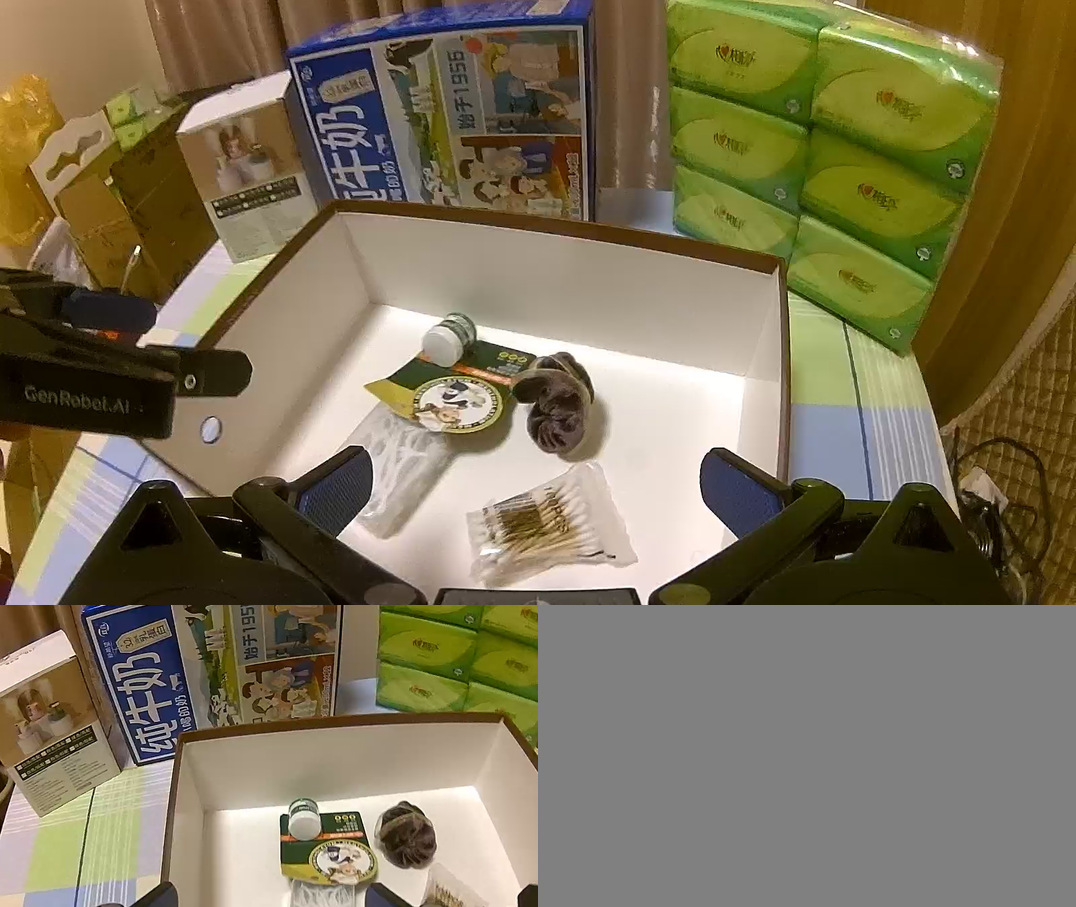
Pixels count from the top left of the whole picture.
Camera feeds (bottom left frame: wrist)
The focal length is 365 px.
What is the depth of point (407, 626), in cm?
40.3
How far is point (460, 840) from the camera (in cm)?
36.4
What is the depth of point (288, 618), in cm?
36.0
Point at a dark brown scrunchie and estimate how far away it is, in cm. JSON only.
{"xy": [407, 836], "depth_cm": 32.6}
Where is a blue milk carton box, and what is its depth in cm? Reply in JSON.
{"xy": [221, 651], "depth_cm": 37.2}
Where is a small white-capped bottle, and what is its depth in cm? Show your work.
Position in the image: (304, 818)
Opposite edges: (304, 798), (304, 841)
Size in the image = 841 - 798 = 43 px
Actual size: about 4.3 cm
Distance = focal length * actual size / size in the image = 365 * 4.3 / 43 = 36.5 cm
